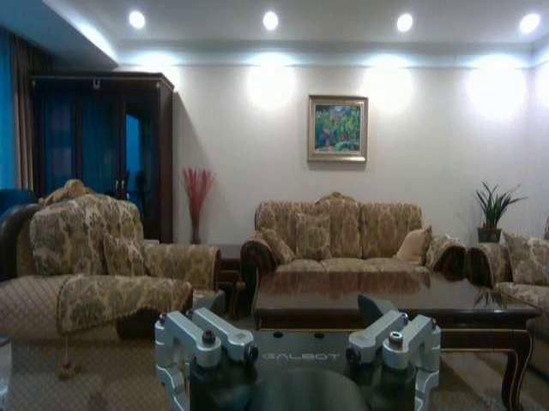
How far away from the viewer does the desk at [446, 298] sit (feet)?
5.9 feet.
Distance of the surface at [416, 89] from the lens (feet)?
11.9 feet.
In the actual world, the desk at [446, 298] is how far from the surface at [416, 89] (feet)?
8.3 feet.
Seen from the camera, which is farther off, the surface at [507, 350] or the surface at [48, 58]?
The surface at [48, 58].
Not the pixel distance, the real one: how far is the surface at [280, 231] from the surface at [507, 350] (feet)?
7.2 feet.
